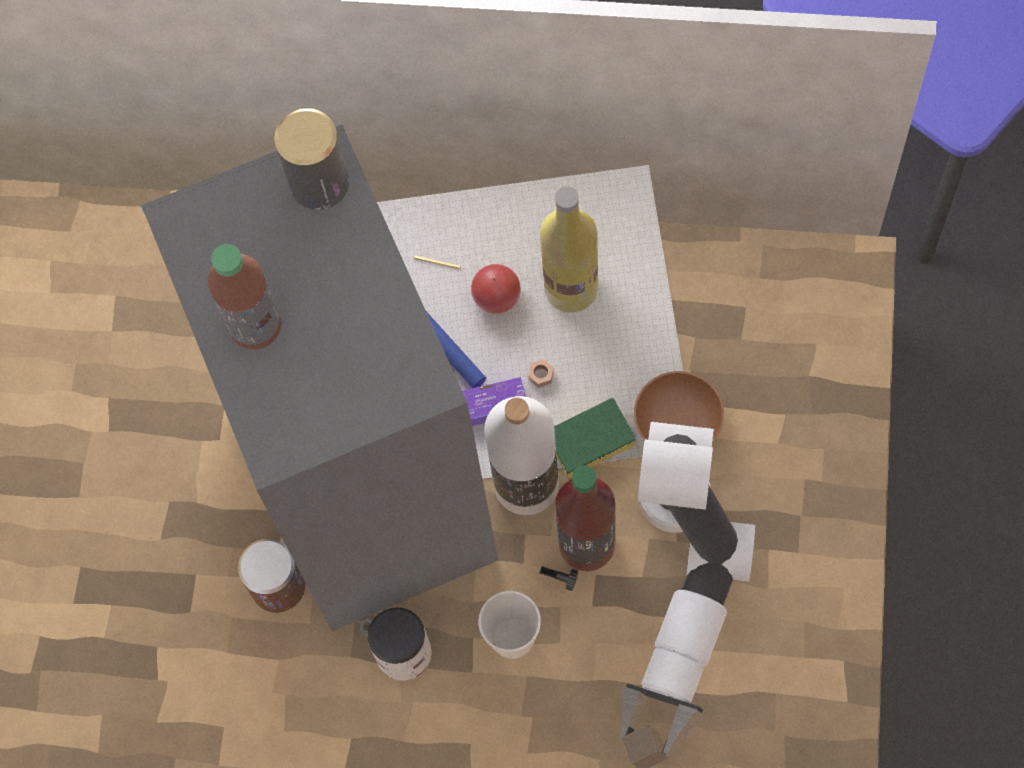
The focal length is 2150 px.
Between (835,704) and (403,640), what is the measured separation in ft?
1.87

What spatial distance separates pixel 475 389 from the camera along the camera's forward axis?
294.4cm

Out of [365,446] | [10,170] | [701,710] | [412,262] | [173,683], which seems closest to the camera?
[365,446]

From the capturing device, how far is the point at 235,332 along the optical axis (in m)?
2.28

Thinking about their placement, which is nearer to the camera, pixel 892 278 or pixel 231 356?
pixel 231 356

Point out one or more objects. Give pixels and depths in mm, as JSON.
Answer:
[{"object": "bowl", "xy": [679, 403], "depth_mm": 2947}, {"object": "bolt", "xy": [561, 576], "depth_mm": 2857}]

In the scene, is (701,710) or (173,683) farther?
(173,683)

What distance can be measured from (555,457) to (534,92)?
57.7 cm

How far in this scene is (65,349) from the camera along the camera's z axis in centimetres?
302.2

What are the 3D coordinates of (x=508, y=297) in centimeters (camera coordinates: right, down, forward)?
(-0.5, -11.9, 296.0)

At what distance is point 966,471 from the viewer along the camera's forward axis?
365.9cm

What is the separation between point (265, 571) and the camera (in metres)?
2.79

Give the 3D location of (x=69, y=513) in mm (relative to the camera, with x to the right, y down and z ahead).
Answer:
(-605, 177, 2939)

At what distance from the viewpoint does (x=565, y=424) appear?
291.9cm

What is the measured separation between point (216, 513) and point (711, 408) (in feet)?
2.26

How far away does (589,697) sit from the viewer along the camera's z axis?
2.82m

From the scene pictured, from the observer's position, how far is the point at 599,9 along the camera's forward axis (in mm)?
2832

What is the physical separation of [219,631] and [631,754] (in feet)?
1.95
